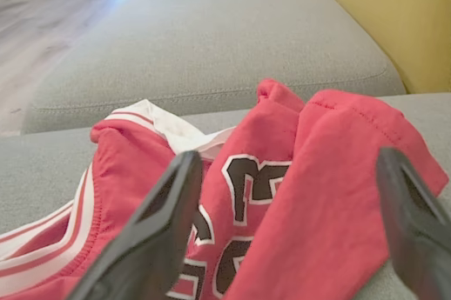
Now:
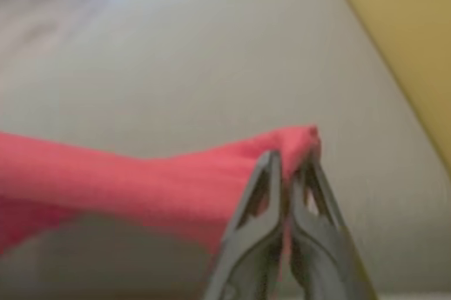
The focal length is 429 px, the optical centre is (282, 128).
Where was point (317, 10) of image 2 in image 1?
out of view
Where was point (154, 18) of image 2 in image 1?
out of view
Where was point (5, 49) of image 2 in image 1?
[25, 66]
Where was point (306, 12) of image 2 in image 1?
out of view
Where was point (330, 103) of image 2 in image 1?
[303, 26]
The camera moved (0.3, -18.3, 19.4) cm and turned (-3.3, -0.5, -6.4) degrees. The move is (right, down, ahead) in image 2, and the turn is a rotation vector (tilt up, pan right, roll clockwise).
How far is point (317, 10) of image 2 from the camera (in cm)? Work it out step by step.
Same point in image 1: out of view, so can't triangulate
Depth ≈ 85.9 cm
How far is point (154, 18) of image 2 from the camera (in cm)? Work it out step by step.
Same point in image 1: out of view, so can't triangulate
Depth ≈ 75.0 cm
